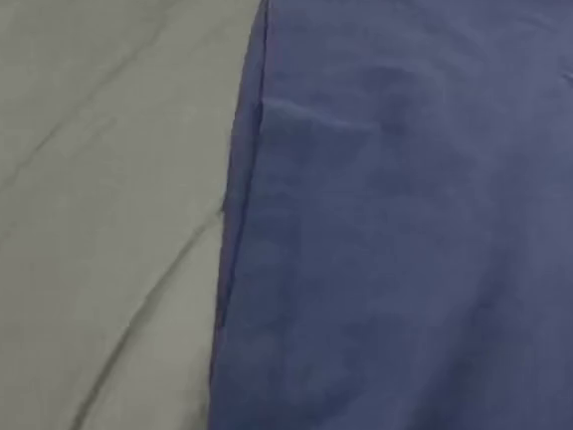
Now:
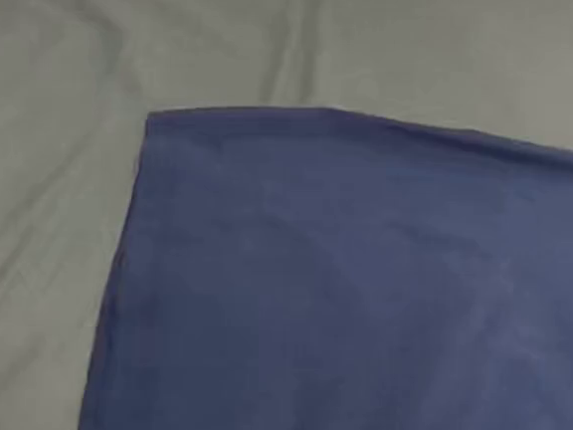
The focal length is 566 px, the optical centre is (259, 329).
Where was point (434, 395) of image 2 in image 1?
[548, 166]
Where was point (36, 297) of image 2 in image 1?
[173, 68]
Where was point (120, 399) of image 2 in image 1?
[261, 136]
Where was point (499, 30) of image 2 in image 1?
out of view
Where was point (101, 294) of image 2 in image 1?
[237, 68]
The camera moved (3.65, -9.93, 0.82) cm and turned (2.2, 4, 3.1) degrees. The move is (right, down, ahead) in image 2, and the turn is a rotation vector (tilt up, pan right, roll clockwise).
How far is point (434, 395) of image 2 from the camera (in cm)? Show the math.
Same point in image 1: (548, 166)
Lens distortion: too large to triangulate
Depth by eye ~ 23.2 cm
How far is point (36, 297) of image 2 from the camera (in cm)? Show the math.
Same point in image 1: (173, 68)
Lens distortion: too large to triangulate
Depth by eye ~ 24.9 cm
